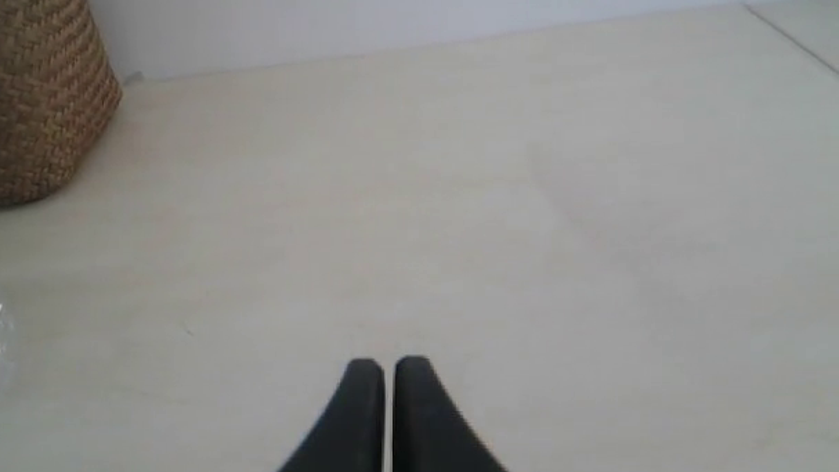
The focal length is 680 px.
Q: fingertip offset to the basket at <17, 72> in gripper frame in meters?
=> left by 0.240 / up by 0.007 / forward by 0.352
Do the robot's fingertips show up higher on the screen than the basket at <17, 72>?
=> no
